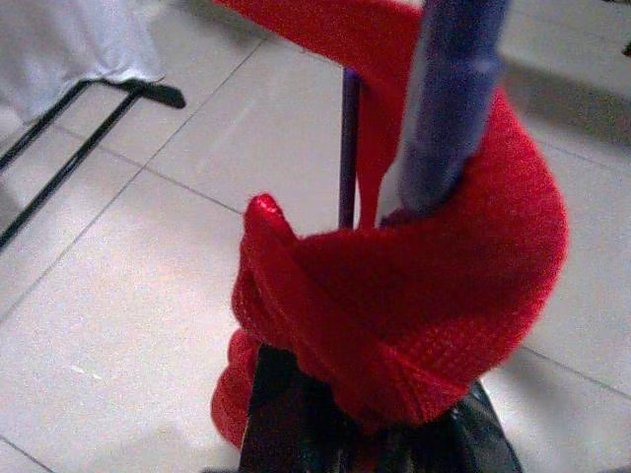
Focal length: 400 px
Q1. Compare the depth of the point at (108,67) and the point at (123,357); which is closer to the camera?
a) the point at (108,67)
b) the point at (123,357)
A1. b

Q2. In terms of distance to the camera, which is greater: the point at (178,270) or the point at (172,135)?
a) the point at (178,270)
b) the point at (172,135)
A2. b

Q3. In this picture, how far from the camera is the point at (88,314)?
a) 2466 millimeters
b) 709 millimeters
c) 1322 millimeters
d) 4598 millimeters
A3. b

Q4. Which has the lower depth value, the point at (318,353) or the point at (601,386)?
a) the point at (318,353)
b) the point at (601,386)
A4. a

